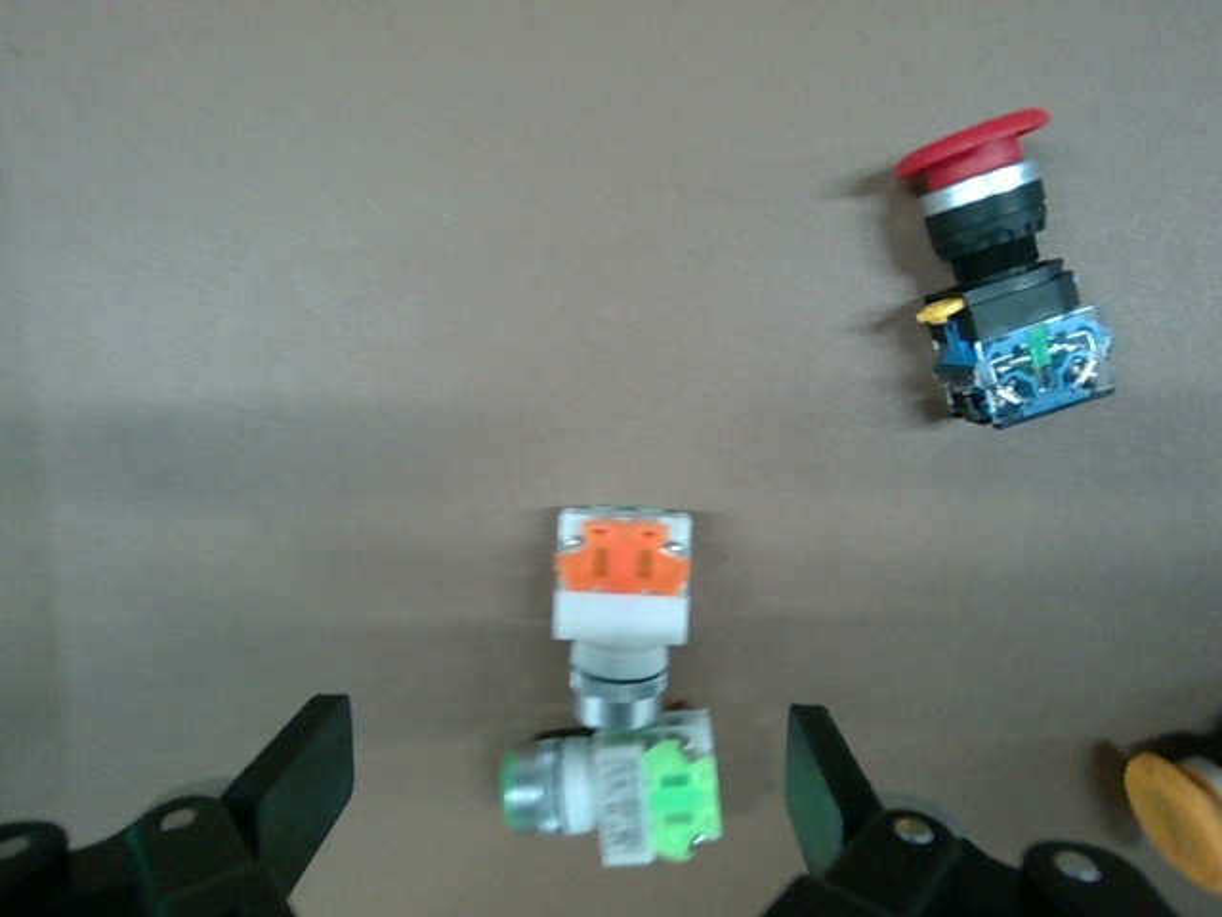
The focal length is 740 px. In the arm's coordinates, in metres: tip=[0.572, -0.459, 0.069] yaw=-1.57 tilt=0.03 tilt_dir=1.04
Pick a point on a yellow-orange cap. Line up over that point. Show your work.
Yellow-orange cap: at (1177, 807)
Spot straight below the gripper: (585, 673)
Gap right in the picture ≈ 0.169 m
Gap up in the picture ≈ -0.041 m
Picture right, in the arm's axes = (cos(yaw), sin(yaw)) = (cos(-1.57), sin(-1.57)) = (0.001, -1.000)
Picture up, in the arm's axes = (-sin(yaw), cos(yaw)) = (1.000, 0.001)
Move = gap right · picture right + gap up · picture up = 0.169 · (0.001, -1.000) + (-0.041) · (1.000, 0.001) = (-0.041, -0.169) m
Goal = tip + move = (0.572, -0.459) + (-0.041, -0.169) = (0.531, -0.628) m
Distance to move = √((-0.041)² + (-0.169)²) = 0.174 m
Lined up before moving (within 0.02 m)? 0.174 ≥ 0.02, so no
